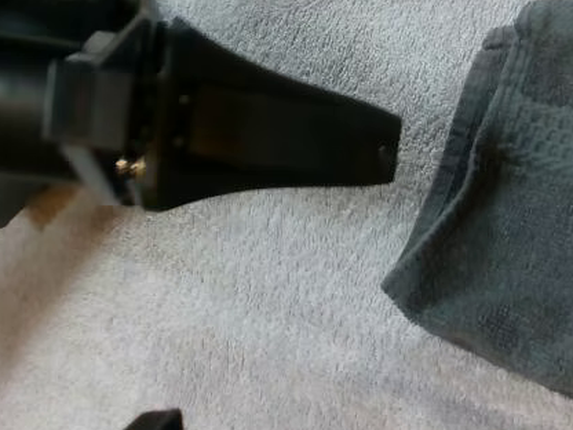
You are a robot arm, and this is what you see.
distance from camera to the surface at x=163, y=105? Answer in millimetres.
235 millimetres.

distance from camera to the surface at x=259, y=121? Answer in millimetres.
249 millimetres.

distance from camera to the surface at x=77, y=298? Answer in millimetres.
494 millimetres.

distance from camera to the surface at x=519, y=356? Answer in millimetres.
324 millimetres.

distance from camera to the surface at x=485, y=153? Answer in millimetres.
346 millimetres.

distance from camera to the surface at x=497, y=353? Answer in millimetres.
330 millimetres.

